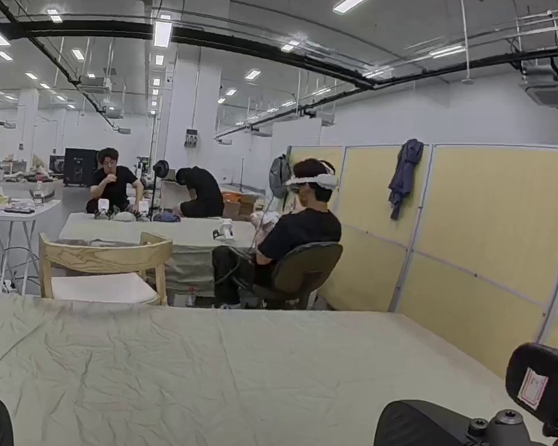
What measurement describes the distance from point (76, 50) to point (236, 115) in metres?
4.582

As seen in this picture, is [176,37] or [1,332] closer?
[1,332]

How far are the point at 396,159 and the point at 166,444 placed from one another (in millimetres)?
2217

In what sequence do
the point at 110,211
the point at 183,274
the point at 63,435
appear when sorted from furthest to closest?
the point at 110,211, the point at 183,274, the point at 63,435

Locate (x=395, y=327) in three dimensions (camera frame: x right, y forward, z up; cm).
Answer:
(54.0, 136.8, -45.1)

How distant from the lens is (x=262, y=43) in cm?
622.4

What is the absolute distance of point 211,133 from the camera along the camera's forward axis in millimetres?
6779

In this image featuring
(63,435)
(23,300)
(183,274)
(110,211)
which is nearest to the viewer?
(63,435)

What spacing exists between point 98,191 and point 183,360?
8.627ft

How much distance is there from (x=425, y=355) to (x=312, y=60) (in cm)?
693.9

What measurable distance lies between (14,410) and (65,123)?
28.138 feet

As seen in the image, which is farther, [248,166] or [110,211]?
[248,166]

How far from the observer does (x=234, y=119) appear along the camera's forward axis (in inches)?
327.30

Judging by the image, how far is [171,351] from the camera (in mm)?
860

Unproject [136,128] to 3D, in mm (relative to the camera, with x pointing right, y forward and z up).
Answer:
(-3600, 7624, 2541)

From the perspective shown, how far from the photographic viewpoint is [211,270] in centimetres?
223.4

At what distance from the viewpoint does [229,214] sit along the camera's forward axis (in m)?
6.904

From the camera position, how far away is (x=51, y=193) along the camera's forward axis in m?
1.730

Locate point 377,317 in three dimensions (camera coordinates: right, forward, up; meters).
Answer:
(0.479, 1.456, -0.431)

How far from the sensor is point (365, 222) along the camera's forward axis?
2479 millimetres

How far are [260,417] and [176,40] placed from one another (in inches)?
258.03

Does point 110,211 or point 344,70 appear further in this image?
point 344,70

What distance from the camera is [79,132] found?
6.995m
